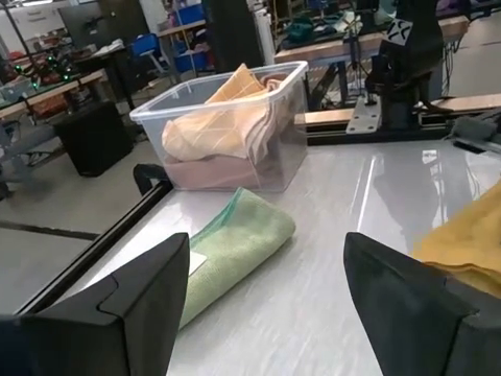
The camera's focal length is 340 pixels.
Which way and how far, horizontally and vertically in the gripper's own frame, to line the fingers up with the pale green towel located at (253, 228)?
right 0.003 m; down 0.118 m

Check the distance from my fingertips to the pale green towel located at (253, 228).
around 0.283 m

